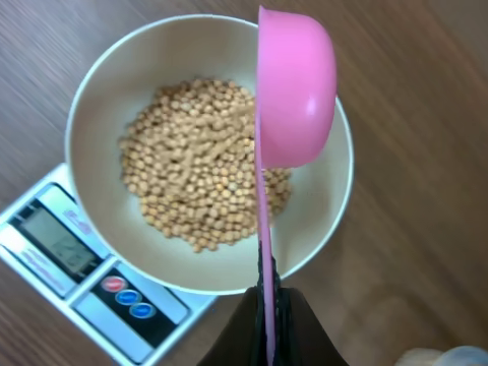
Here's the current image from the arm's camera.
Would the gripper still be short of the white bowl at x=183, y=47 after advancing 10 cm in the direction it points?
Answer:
Yes
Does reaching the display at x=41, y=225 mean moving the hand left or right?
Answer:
Left
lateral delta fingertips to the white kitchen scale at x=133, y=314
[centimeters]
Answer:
10.5 cm to the left
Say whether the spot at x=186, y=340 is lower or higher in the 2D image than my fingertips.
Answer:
Lower
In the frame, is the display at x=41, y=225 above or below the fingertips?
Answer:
Above
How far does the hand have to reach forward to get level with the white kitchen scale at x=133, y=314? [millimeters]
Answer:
About 108 mm
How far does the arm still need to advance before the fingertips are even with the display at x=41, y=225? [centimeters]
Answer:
About 12.7 cm
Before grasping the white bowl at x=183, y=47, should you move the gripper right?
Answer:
No
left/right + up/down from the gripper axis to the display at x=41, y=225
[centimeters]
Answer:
16.8 cm to the left, then 5.4 cm down
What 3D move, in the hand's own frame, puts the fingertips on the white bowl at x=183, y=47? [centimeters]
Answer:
6.1 cm to the left, then 6.2 cm up, then 16.2 cm forward
